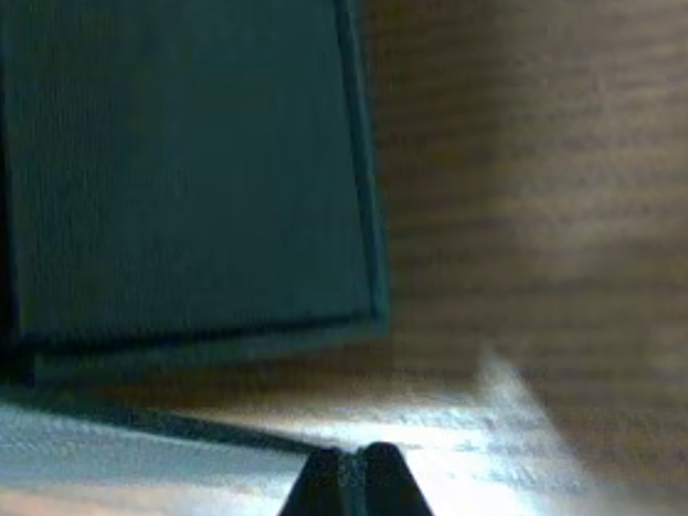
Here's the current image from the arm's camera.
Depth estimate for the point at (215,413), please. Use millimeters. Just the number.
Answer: 153
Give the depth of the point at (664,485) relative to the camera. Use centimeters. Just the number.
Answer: 12
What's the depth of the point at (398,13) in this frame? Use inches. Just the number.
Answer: 6
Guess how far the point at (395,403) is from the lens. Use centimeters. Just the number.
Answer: 14
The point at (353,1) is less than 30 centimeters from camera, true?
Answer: yes
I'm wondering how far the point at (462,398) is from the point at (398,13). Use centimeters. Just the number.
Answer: 7
